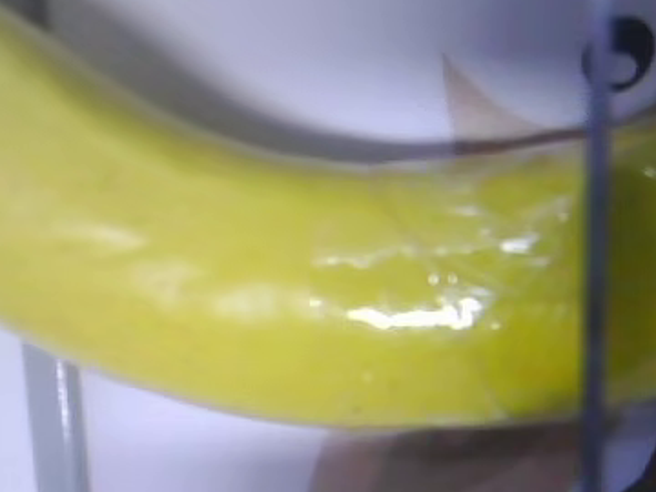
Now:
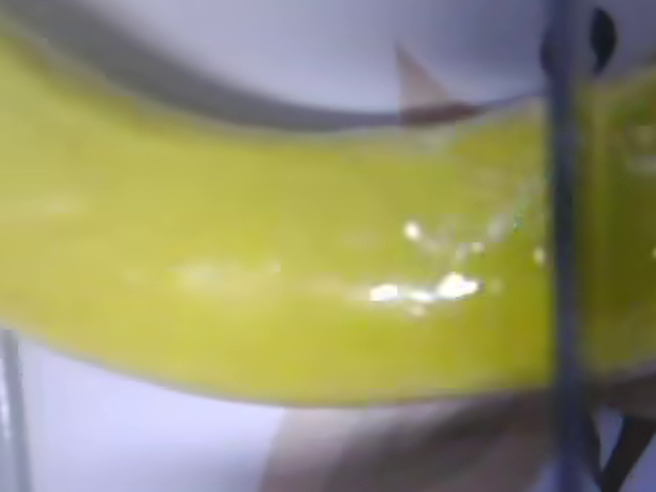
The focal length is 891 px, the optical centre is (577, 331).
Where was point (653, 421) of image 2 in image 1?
out of view
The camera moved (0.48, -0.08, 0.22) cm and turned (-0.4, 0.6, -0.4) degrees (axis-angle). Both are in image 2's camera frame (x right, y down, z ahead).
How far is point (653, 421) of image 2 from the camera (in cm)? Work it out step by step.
In image 1: out of view, so can't triangulate
Estimated depth ≈ 13.5 cm
